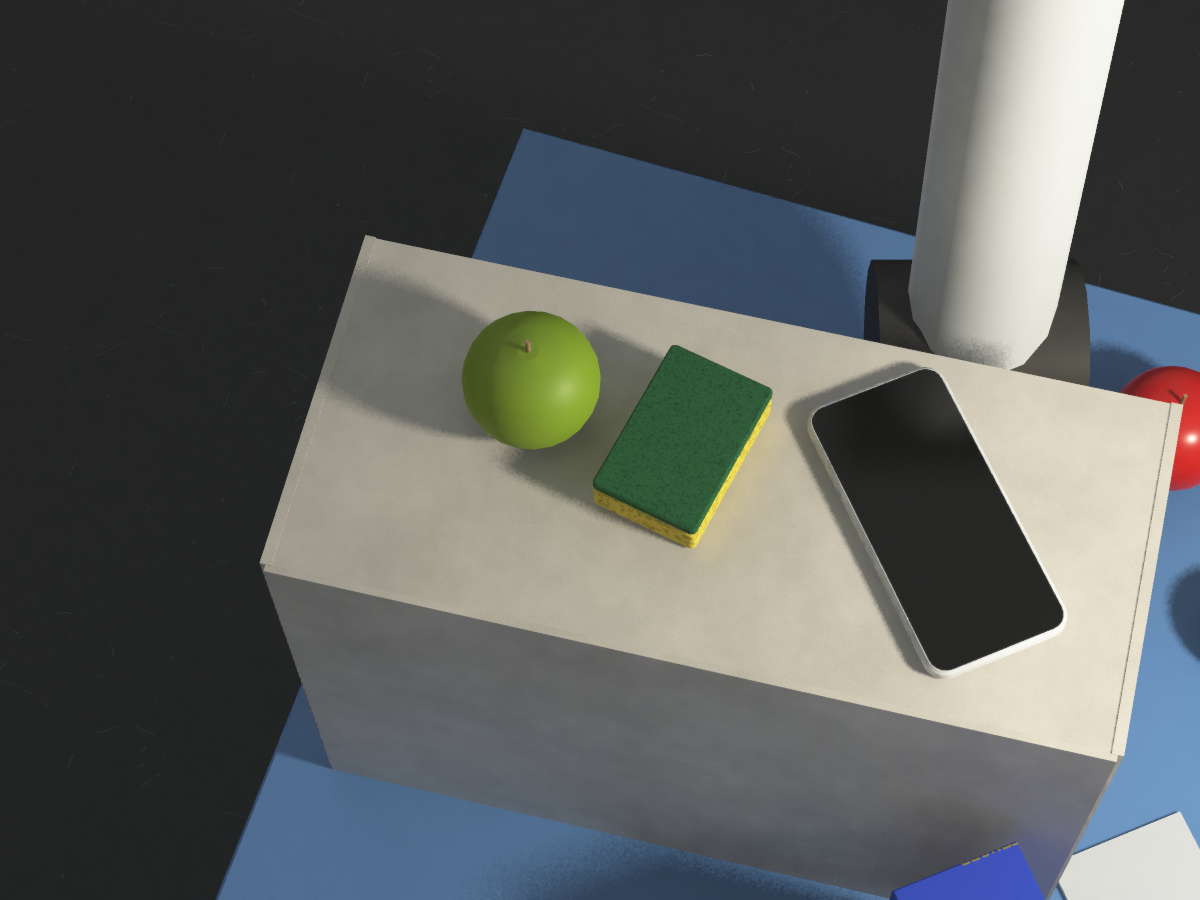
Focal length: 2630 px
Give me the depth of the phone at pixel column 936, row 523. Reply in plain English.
The phone at pixel column 936, row 523 appears at a camera distance of 1.29 m.
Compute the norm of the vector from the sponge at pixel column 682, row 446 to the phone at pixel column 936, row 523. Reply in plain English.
A straight line from the sponge at pixel column 682, row 446 to the phone at pixel column 936, row 523 would be 0.13 m long.
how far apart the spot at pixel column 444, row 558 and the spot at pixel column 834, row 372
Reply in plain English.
The distance separating the spot at pixel column 444, row 558 and the spot at pixel column 834, row 372 is roughly 0.22 m.
